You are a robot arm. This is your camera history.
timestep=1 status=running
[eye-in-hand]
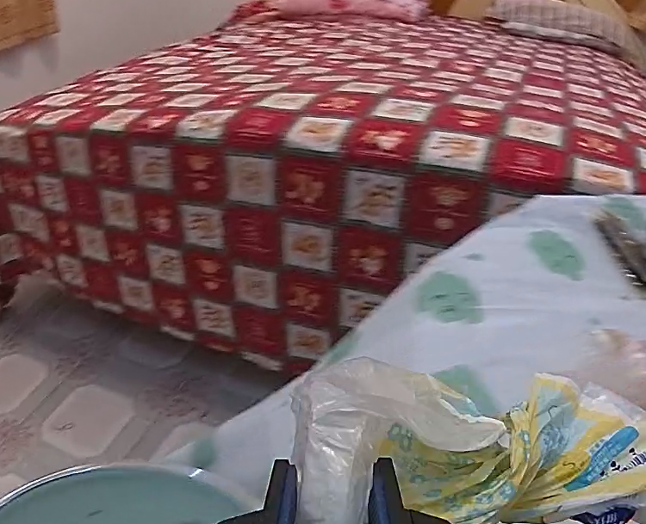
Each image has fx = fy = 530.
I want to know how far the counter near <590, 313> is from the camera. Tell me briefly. Roughly 34.8 cm from the viewpoint.
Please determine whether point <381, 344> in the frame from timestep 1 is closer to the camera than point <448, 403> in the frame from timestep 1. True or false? False.
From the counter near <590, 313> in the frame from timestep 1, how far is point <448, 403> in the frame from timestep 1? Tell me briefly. Roughly 27.2 cm.
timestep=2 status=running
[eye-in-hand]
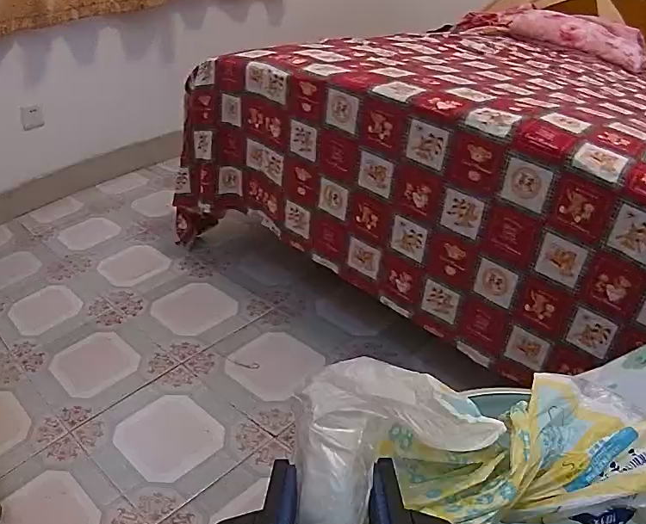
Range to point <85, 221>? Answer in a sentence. The depth is 174.6 cm.
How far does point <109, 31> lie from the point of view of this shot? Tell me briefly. Somewhere near 180.0 cm.
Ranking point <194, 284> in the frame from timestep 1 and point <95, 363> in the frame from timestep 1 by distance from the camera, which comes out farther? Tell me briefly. point <95, 363> in the frame from timestep 1
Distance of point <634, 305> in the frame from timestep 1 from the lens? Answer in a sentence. The depth is 36.0 cm.
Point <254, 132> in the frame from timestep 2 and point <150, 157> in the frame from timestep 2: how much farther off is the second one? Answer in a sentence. My estimate is 94.3 cm.
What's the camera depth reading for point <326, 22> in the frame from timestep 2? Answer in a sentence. Point <326, 22> in the frame from timestep 2 sits about 261.3 cm away.
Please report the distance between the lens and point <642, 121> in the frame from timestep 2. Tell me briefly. 101.7 cm from the camera.
